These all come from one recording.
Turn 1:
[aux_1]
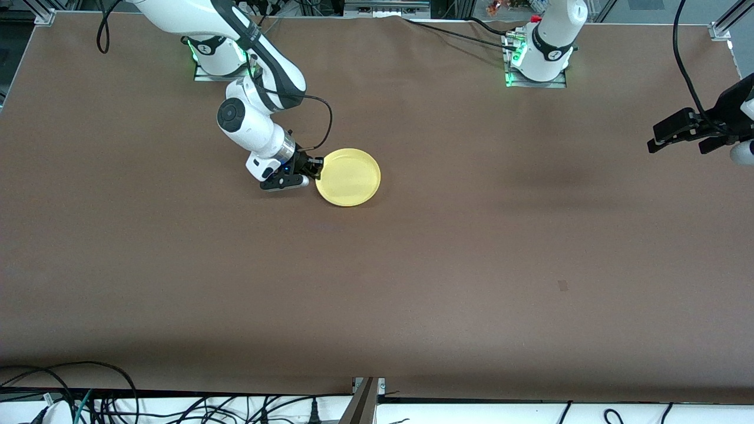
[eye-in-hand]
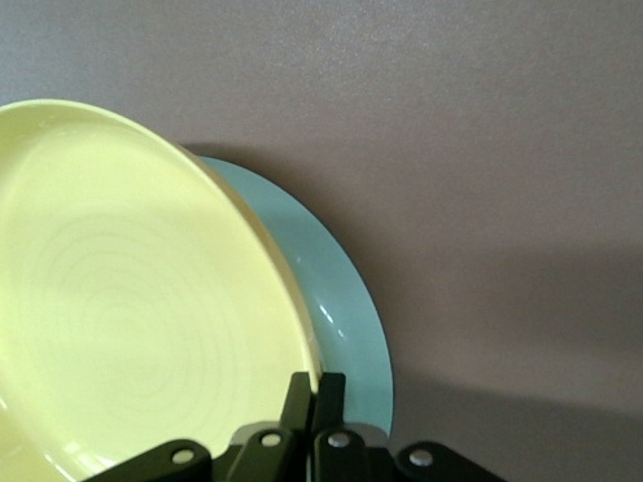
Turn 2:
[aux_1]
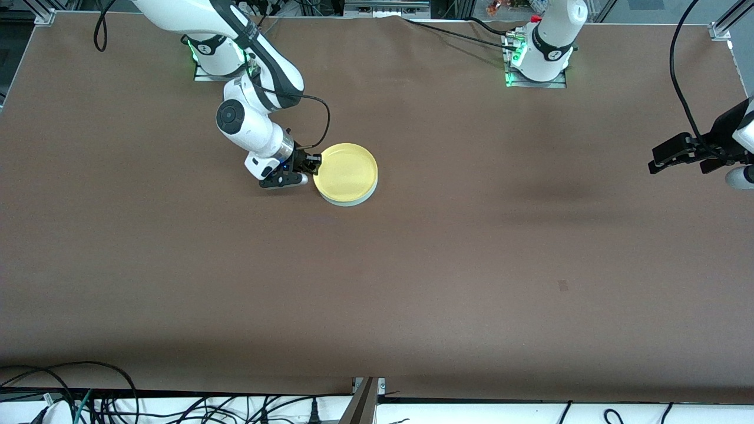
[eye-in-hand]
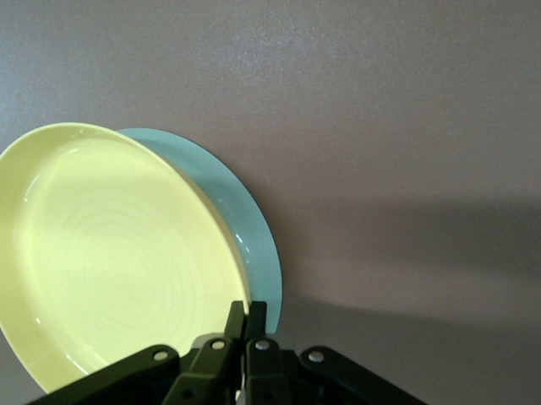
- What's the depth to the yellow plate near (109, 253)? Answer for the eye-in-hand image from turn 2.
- 19.4 cm
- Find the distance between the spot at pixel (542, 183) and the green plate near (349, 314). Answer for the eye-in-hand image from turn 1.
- 8.1 cm
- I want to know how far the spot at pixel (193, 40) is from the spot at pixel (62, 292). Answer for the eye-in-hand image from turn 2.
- 17.8 cm
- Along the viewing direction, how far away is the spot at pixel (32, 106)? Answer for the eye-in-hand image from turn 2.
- 21.8 cm
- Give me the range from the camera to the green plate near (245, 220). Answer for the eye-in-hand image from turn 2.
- 18.0 cm
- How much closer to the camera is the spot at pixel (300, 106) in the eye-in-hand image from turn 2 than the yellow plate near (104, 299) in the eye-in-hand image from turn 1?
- 3.9 cm
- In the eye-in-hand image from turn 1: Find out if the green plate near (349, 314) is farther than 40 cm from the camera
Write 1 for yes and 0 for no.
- 0
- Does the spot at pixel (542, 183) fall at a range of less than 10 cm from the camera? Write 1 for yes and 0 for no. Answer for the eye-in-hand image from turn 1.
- 0
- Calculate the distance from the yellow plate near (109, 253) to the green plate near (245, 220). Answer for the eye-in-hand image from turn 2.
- 8.6 cm
